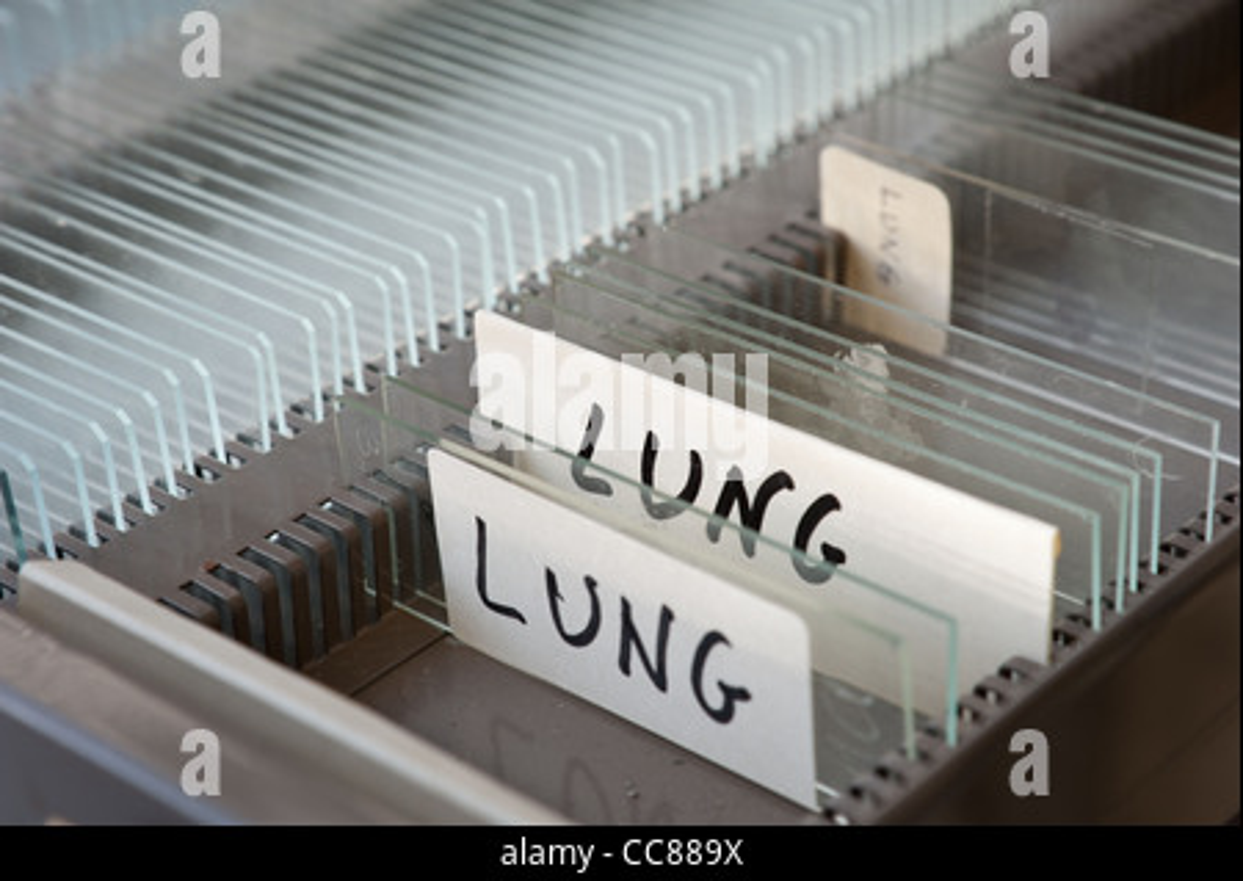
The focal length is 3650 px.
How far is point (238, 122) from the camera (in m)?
0.47
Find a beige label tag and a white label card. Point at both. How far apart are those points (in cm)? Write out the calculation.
Beige label tag: at (890, 244), depth ≈ 44.6 cm
White label card: at (785, 512), depth ≈ 37.9 cm
Difference across the image ≈ 3.5 cm
Depth difference = 44.6 - 37.9 = 6.7 cm
Straight-line distance = sqrt(difference across the image^2 + depth difference^2) = sqrt(3.5^2 + 6.7^2) = 7.6 cm
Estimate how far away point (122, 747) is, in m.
0.35
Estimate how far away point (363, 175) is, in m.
0.46
